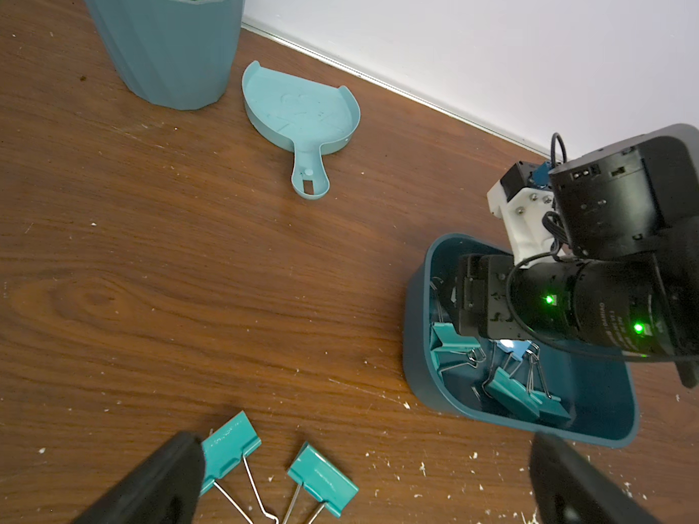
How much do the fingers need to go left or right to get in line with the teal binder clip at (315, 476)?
Left by 3.5 cm.

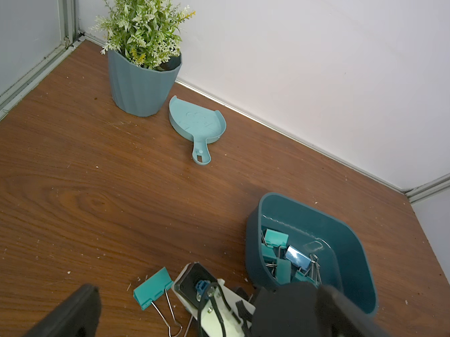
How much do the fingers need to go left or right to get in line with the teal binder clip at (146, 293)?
Left by 7.6 cm.

